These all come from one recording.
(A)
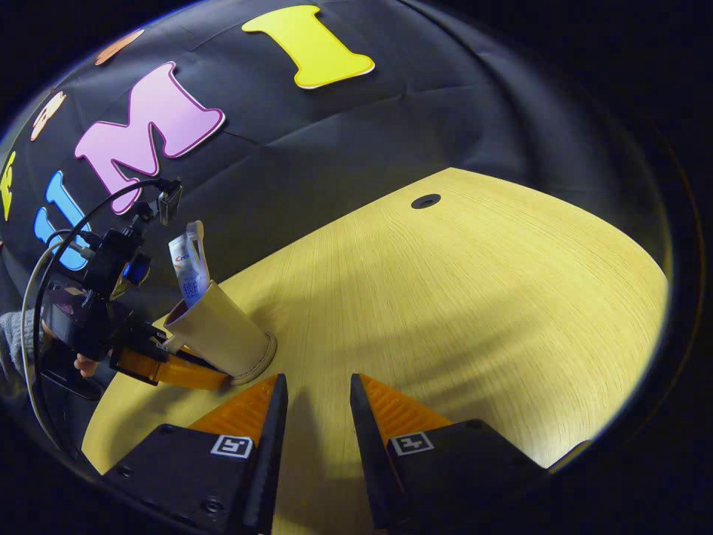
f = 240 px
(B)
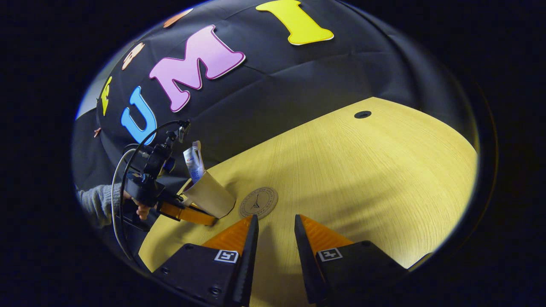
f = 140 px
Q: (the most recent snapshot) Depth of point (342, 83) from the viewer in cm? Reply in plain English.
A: From the look of it, point (342, 83) is 38.0 centimetres from the camera.
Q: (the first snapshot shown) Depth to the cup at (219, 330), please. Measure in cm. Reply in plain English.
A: The cup at (219, 330) has a depth from the camera of 20.1 centimetres.
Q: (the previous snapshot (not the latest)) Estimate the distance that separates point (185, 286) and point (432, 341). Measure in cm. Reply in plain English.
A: As the crow flies, point (185, 286) to point (432, 341) is 26.0 centimetres.
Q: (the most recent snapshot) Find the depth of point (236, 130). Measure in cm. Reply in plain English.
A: Seen from the camera, point (236, 130) lies at a depth of 52.0 centimetres.
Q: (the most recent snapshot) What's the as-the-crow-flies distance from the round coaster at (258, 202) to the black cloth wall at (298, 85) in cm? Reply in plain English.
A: The round coaster at (258, 202) and the black cloth wall at (298, 85) sit about 41.7 centimetres from each other.
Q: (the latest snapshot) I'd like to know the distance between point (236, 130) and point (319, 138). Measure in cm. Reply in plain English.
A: The distance of point (236, 130) from point (319, 138) is about 32.4 centimetres.
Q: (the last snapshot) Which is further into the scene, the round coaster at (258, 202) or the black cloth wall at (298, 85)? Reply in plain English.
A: Of the round coaster at (258, 202) and the black cloth wall at (298, 85), the camera is farther from the black cloth wall.
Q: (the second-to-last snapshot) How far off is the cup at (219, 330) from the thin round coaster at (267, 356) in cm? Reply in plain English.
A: The cup at (219, 330) lies at a distance from the thin round coaster at (267, 356) of about 6.5 centimetres.
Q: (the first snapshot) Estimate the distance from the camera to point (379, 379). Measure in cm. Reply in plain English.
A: The distance between the lens and point (379, 379) is 16.4 centimetres.
